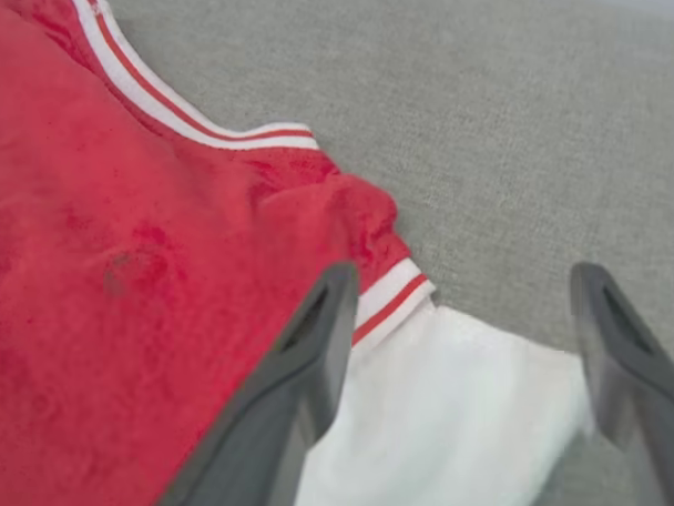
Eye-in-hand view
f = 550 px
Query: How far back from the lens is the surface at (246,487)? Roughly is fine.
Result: 3 in
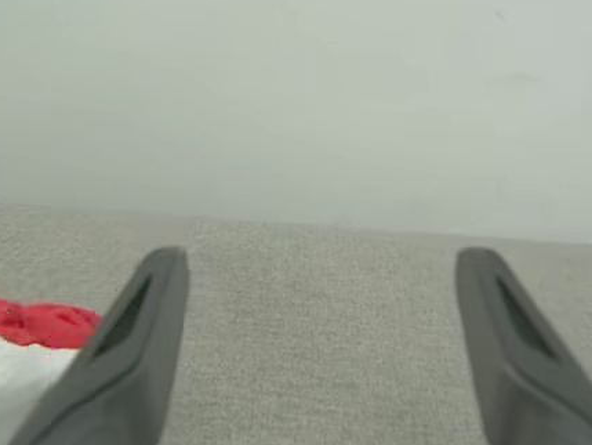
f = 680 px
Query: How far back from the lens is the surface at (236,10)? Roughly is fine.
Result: 23 in
